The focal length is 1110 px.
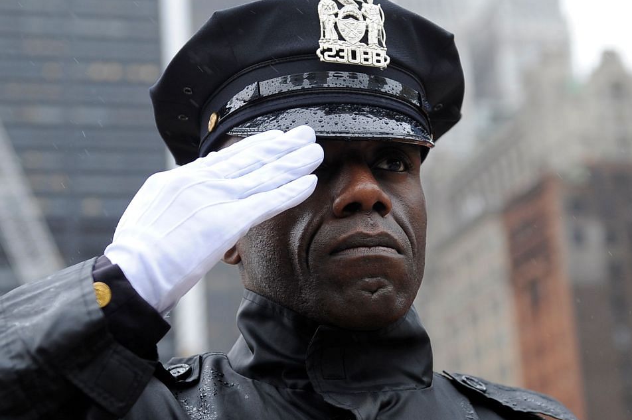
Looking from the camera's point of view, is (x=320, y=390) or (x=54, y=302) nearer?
(x=54, y=302)

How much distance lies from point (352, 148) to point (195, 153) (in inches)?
23.5

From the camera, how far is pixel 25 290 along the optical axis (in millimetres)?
1774

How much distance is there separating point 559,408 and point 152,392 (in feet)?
3.12

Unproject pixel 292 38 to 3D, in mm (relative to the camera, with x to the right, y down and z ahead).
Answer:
(-50, -364, 2340)

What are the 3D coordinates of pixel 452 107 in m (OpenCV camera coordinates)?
(0.34, -0.26, 2.77)

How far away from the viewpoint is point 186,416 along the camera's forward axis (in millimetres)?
2120

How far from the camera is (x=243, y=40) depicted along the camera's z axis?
2.39m

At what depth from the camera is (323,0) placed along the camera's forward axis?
93.1 inches

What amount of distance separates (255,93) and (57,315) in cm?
81

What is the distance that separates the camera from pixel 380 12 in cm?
242

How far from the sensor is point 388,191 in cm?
225

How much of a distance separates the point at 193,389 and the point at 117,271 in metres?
0.52

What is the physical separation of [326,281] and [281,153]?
0.27 metres

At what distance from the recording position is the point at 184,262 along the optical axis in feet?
6.08

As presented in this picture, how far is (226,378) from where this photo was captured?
226cm

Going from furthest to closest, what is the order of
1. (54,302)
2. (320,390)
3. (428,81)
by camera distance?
(428,81) > (320,390) > (54,302)

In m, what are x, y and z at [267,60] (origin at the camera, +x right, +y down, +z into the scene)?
(-0.10, -0.32, 2.34)

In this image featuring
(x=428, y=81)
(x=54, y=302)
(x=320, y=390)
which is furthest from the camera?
(x=428, y=81)

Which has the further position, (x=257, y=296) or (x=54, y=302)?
(x=257, y=296)

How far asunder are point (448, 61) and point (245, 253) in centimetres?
68

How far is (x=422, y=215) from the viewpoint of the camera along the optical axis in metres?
2.29

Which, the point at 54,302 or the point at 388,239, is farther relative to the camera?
the point at 388,239
